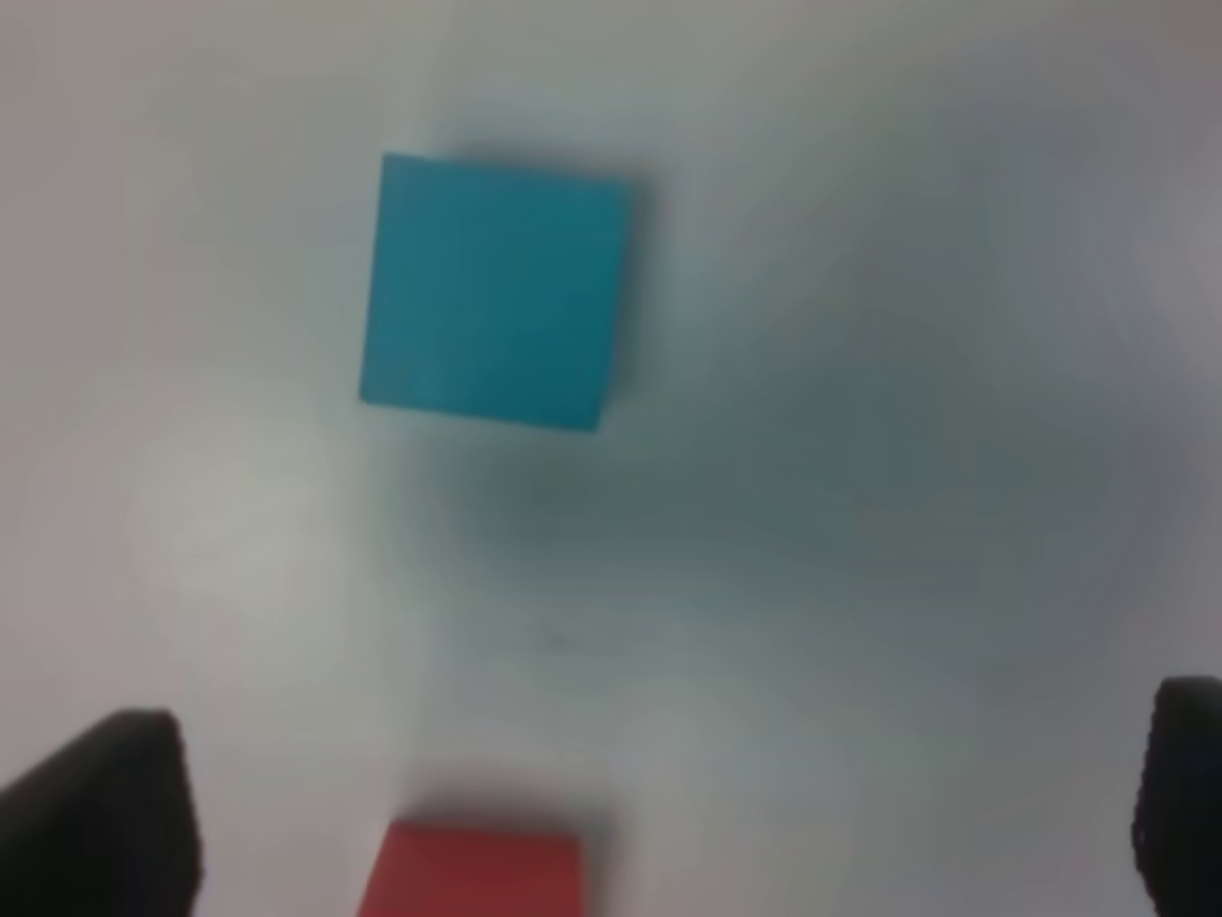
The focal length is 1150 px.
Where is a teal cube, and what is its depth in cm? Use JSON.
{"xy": [499, 289], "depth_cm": 18.3}
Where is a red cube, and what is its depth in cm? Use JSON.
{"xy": [470, 868], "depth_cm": 21.6}
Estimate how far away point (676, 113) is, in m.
0.223
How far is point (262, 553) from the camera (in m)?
0.224
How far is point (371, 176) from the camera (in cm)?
22.0
